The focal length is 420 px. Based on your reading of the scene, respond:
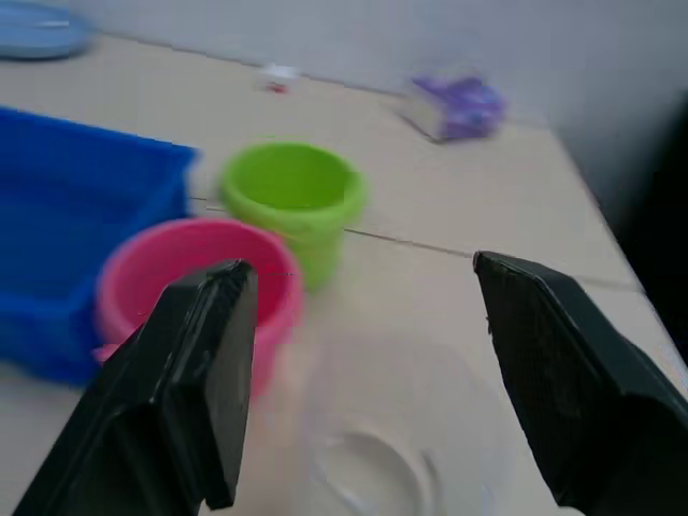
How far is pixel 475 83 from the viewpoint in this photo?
0.618 meters

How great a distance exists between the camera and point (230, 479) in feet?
0.227

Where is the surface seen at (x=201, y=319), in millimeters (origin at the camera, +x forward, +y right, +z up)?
(66, -22, -10)

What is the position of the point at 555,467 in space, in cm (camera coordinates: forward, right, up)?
(6.8, 3.4, -3.4)

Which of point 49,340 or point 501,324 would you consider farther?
point 49,340

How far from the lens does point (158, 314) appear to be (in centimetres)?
6.6

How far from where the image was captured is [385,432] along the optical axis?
0.259m

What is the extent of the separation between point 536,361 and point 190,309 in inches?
2.31

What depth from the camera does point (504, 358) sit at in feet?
0.286

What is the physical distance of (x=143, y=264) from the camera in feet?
0.778

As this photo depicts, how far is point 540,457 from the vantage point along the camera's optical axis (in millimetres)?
72

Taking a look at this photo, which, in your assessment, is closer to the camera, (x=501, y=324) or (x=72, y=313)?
(x=501, y=324)

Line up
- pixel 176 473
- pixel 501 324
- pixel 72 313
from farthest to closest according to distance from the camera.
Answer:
1. pixel 72 313
2. pixel 501 324
3. pixel 176 473

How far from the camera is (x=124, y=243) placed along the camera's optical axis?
0.825 ft

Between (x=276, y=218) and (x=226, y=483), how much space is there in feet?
0.736

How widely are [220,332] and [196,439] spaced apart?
1.6cm

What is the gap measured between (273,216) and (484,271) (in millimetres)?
202

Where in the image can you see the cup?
(398, 431)
